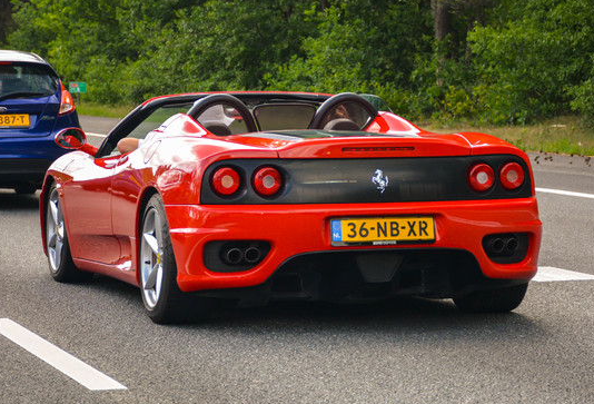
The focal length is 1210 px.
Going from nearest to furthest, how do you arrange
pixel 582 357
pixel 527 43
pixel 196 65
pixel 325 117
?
pixel 582 357
pixel 325 117
pixel 527 43
pixel 196 65

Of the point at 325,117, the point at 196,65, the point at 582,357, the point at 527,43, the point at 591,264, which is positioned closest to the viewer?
the point at 582,357

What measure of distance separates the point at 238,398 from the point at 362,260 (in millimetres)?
1292

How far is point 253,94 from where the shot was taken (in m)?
6.89

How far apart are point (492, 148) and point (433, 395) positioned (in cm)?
170

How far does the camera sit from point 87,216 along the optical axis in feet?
24.0

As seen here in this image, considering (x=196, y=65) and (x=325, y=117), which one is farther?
(x=196, y=65)

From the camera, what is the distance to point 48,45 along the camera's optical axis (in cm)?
7096

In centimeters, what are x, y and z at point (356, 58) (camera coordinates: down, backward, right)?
(-455, -3853, 189)

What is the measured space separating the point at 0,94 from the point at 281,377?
7905 millimetres

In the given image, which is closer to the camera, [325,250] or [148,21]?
[325,250]

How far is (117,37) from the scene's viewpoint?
61.9 metres

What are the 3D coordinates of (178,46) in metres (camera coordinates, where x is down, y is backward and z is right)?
(-6.30, -49.08, -4.79)

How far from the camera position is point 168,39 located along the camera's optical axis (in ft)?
167

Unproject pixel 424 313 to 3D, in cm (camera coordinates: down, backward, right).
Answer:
(60, -650, 68)

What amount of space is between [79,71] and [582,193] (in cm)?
5123

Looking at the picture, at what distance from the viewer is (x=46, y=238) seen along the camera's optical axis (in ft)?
26.8

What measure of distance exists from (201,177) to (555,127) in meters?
21.0

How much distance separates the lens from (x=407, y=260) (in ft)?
19.2

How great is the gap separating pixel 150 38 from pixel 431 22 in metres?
18.2

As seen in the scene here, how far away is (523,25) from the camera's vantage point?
28513 mm

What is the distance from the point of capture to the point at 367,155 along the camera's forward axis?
5.80 m

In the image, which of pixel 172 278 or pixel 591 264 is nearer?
pixel 172 278
